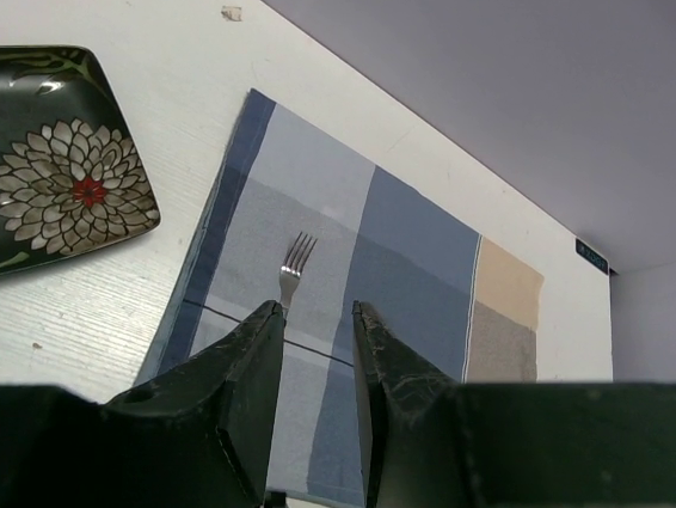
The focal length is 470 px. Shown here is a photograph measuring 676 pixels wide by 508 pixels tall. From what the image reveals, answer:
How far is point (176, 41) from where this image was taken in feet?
1.73

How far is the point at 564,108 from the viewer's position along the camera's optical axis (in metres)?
0.65

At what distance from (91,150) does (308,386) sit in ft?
1.03

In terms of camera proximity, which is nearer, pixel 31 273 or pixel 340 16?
pixel 31 273

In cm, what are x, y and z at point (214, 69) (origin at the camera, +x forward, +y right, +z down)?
(54.2, -14.3, -21.3)

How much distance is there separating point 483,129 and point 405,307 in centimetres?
31.8

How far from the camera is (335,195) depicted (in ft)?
1.91

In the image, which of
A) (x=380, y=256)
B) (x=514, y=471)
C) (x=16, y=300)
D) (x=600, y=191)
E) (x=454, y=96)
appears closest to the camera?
(x=514, y=471)

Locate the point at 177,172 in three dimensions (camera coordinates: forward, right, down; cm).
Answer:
(48.2, -16.6, -8.4)

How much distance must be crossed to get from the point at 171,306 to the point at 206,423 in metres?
0.40

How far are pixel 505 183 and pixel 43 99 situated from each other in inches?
26.62

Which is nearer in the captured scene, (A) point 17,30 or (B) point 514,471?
(B) point 514,471

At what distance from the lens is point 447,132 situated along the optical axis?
0.74 meters

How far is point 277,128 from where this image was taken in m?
0.56

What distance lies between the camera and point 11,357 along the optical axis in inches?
14.29

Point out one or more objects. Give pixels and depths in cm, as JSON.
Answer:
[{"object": "fork", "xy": [296, 258], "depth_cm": 52.8}]

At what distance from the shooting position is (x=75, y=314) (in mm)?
396

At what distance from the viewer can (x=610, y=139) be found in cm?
68.0
